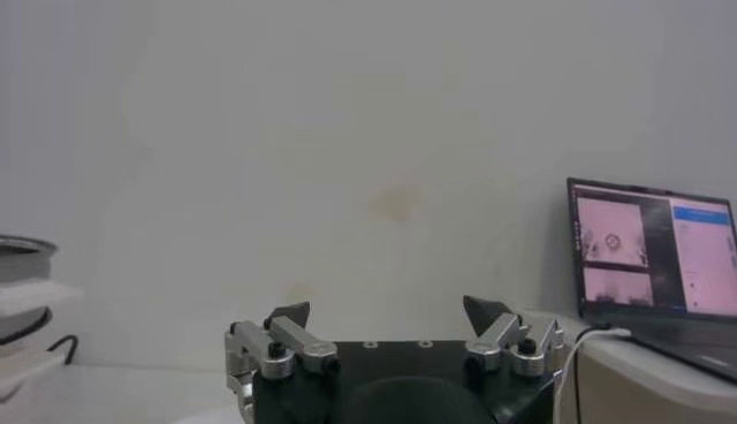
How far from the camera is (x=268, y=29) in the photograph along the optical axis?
67.5cm

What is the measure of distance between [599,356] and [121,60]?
34.05 inches

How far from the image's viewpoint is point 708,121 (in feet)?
2.737

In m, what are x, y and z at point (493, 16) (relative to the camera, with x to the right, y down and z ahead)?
(0.243, -0.402, 0.750)

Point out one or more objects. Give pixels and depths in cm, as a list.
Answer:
- laptop [651, 254]: 72.7 cm

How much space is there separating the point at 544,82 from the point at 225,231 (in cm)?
68.6

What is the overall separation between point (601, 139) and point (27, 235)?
1.081 meters

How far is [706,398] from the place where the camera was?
365 mm

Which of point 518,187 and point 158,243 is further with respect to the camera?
point 518,187

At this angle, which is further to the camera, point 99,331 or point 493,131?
point 493,131

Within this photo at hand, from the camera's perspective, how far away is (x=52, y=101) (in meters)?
0.626

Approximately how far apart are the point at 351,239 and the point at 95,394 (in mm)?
444

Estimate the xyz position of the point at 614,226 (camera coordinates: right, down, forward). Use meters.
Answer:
(0.472, 0.014, 0.731)

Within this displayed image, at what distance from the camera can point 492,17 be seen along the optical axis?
75.0cm

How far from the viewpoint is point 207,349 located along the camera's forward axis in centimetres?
65.1

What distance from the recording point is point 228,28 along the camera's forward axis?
2.176 feet

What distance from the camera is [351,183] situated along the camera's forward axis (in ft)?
2.297
